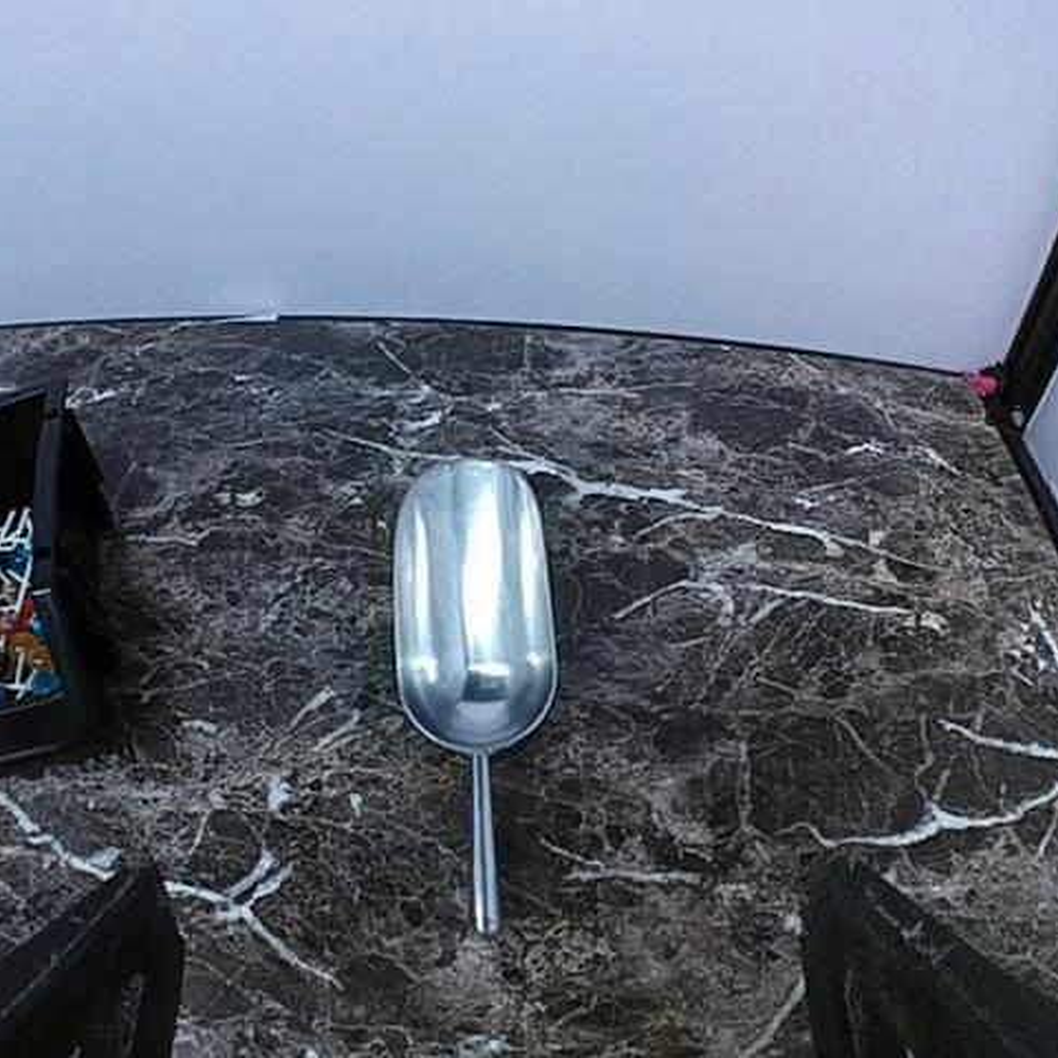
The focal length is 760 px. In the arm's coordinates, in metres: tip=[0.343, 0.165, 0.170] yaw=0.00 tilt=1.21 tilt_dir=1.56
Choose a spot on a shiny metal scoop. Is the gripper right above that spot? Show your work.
Shiny metal scoop: at (477, 662)
Going straight down, the gripper lands at: (489, 1031)
Gap right in the image ≈ -0.004 m
Gap up in the image ≈ 0.120 m
Image right, in the arm's axes = (cos(yaw), sin(yaw)) = (cos(0.00), sin(0.00)) = (1.000, 0.000)
Image up, in the arm's axes = (-sin(yaw), cos(yaw)) = (0.000, 1.000)
Move = gap right × image right + gap up × image up = -0.004 × (1.000, 0.000) + 0.120 × (0.000, 1.000) = (-0.004, 0.120) m
Goal = tip + move = (0.343, 0.165) + (-0.004, 0.120) = (0.339, 0.285) m
Length of the move = √((-0.004)² + 0.120²) = 0.120 m
Lined up (within 0.02 m)? 0.120 ≥ 0.02, so no
